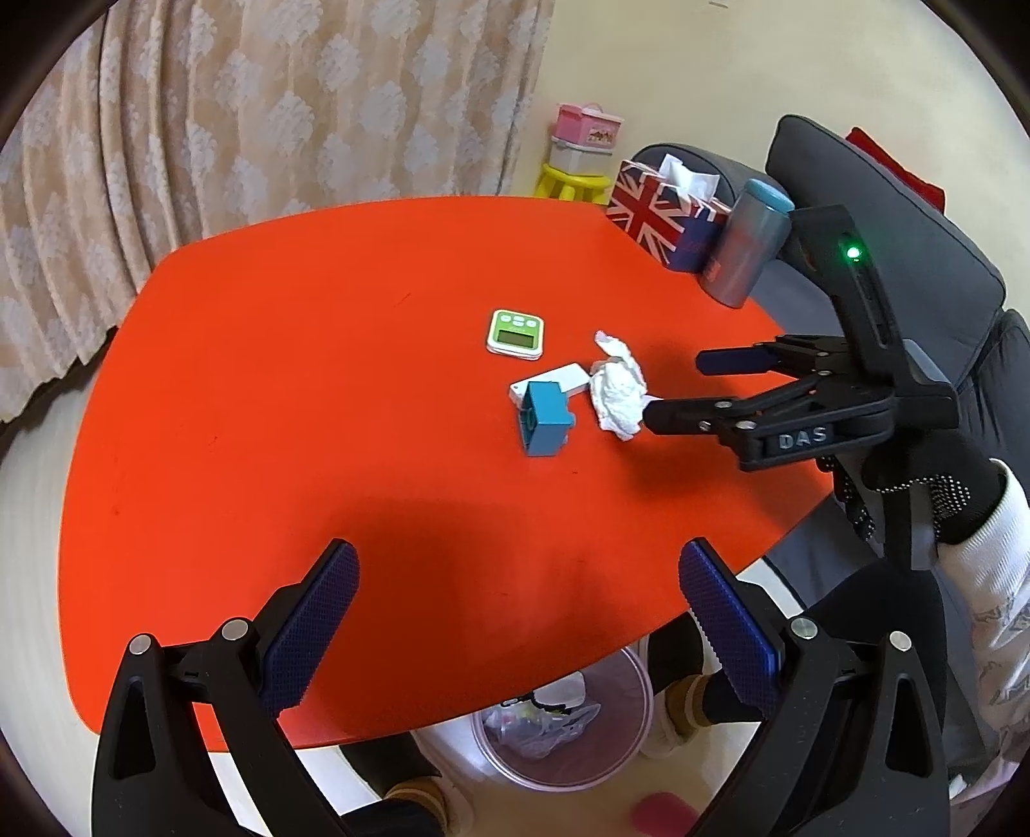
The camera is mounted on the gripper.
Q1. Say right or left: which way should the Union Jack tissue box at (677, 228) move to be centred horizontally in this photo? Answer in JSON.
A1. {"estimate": "left"}

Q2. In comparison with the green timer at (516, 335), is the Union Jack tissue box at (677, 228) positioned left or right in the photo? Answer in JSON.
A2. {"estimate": "right"}

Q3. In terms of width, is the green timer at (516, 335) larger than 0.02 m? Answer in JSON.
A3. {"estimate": true}

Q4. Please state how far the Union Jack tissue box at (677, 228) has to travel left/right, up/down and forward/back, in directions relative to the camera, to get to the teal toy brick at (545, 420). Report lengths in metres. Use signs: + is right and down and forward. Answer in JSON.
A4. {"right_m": -0.174, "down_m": 0.240, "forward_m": -0.190}

